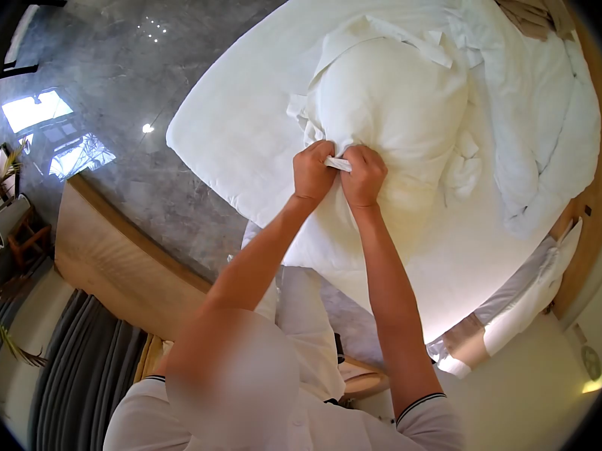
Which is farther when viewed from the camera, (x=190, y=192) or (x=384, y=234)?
(x=190, y=192)

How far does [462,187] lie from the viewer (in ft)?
1.821

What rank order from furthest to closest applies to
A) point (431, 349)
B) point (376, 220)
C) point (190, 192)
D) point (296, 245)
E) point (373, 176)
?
point (431, 349) > point (190, 192) > point (296, 245) > point (376, 220) > point (373, 176)

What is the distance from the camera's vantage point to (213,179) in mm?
564

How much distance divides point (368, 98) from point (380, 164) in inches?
4.78

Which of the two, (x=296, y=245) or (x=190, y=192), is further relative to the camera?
(x=190, y=192)

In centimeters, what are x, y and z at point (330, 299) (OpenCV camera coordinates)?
(24.0, 60.5, 179.6)

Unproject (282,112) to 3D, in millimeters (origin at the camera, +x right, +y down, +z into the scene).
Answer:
(-41, -263, 488)

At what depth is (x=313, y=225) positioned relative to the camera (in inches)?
20.40

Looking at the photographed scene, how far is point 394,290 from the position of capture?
36.4 cm

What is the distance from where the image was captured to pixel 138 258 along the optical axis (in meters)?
1.184

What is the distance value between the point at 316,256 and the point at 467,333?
2.033 m

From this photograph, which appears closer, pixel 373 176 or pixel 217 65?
pixel 373 176

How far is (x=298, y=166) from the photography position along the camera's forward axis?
420 millimetres

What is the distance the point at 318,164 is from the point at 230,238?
1.009m

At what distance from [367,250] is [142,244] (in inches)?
54.79

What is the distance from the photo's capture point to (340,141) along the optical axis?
1.296ft

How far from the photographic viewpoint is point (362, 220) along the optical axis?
421mm

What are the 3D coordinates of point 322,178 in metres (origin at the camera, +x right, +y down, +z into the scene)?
(0.039, -0.086, 0.413)

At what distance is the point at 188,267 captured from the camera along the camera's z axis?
149.8 cm

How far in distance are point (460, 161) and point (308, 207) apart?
47.8cm

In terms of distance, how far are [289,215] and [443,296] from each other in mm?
963

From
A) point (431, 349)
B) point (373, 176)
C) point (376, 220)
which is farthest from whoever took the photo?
point (431, 349)
